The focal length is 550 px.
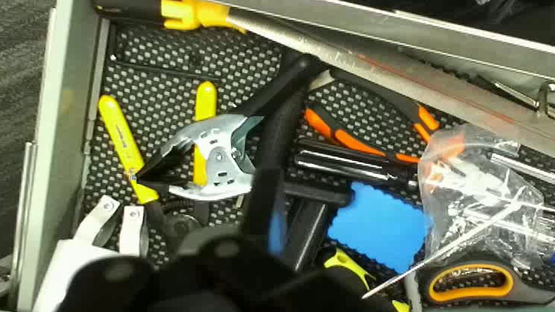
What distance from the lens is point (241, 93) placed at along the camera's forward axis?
0.45m

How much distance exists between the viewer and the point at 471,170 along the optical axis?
0.40 meters

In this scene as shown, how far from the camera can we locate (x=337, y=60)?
0.41m

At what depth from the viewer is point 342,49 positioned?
0.40m

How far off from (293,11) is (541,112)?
0.628ft

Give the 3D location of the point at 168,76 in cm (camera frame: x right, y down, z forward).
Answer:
(-8.4, -6.3, 45.5)

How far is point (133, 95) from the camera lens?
18.17 inches

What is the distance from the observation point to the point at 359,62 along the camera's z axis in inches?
15.92

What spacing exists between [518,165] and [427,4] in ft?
2.78

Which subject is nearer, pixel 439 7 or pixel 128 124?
pixel 128 124

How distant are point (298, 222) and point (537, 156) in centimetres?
19.4

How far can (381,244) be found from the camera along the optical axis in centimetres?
42.2

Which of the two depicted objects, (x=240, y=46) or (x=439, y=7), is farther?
(x=439, y=7)

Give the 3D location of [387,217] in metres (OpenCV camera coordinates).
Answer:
(0.085, 0.048, 0.418)

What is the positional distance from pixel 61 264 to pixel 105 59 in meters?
0.16

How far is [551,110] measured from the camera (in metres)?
0.38
